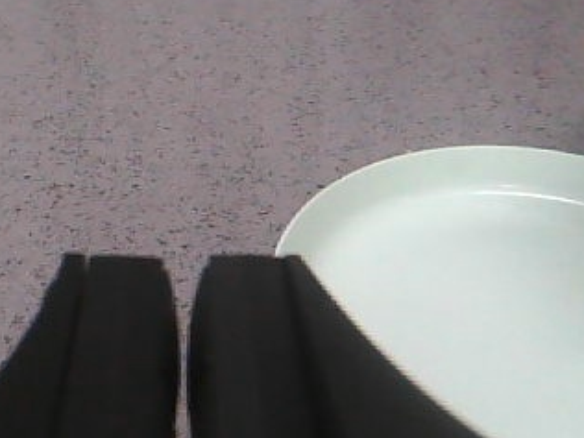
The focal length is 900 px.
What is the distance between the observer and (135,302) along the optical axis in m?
0.100

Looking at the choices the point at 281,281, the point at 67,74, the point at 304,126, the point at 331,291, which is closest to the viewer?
the point at 281,281

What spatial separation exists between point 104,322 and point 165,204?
31.7 centimetres

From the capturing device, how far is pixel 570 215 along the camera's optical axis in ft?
1.299

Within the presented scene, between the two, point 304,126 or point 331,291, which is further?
point 304,126

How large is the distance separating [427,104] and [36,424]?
0.419 meters

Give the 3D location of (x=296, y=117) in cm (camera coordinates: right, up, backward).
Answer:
(0.3, 5.2, -46.9)

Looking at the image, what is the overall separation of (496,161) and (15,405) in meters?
0.348

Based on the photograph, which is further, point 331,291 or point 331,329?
point 331,291

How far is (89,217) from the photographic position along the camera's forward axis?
0.404 m

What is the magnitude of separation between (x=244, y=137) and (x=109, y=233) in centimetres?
9.6

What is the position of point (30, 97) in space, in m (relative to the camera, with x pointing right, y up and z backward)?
(-0.146, 0.067, -0.491)

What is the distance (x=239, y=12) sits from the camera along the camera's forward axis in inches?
22.70

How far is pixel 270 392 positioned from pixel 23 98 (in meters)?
0.432

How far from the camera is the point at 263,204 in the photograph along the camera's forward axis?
410 millimetres

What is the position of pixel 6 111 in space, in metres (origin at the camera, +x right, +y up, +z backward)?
(-0.155, 0.057, -0.478)

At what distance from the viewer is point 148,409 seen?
84 millimetres

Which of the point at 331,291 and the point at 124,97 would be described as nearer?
the point at 331,291

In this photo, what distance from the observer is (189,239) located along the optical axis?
39.0 centimetres

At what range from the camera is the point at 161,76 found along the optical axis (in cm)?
50.8

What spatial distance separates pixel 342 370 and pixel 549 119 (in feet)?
1.327

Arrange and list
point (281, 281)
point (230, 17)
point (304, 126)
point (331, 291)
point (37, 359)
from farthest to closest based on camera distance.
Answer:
point (230, 17) → point (304, 126) → point (331, 291) → point (281, 281) → point (37, 359)

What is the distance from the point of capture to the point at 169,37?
547 millimetres
